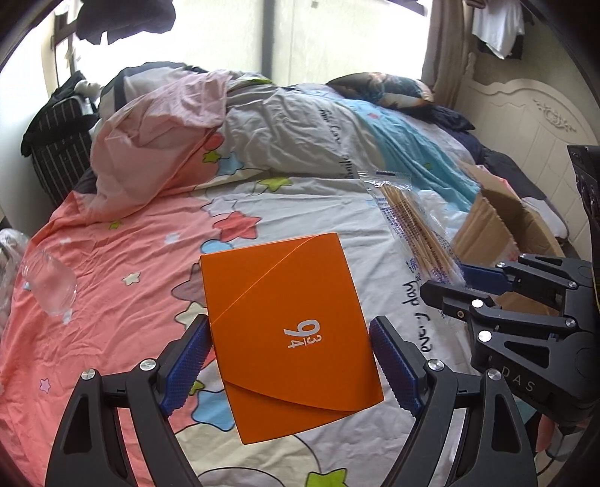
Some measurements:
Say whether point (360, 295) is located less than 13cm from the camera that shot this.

no

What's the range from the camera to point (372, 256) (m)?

Depth: 0.36m.

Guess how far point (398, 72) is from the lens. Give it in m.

0.97m or so.

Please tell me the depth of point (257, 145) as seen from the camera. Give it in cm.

I'd estimate 45cm.

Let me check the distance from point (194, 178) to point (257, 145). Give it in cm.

Estimated: 15cm.

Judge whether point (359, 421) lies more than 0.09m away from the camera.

yes

